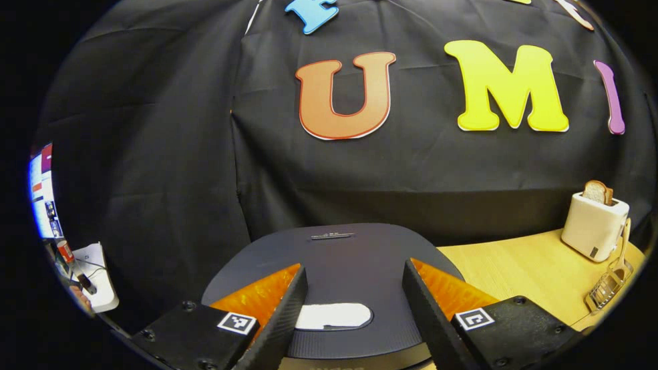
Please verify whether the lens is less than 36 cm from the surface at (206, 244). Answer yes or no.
No

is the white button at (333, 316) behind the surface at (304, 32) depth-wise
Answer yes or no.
No

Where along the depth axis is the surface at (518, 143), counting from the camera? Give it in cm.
Approx. 34.6 cm

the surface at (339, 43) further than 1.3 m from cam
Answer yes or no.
No

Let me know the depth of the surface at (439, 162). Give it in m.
Approx. 0.453 m

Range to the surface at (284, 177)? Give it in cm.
Approx. 63.8 cm

